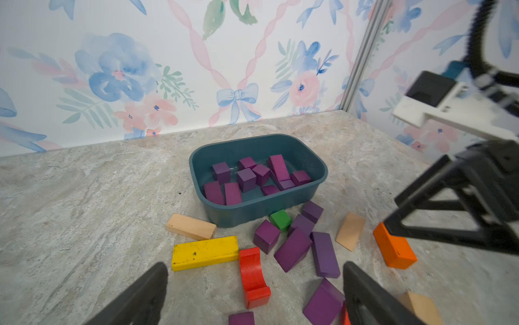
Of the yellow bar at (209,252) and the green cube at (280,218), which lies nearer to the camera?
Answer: the yellow bar
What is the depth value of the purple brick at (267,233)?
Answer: 27.0 cm
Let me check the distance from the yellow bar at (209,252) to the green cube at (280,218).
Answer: 12.2 cm
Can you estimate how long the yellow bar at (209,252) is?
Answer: 8.9 cm
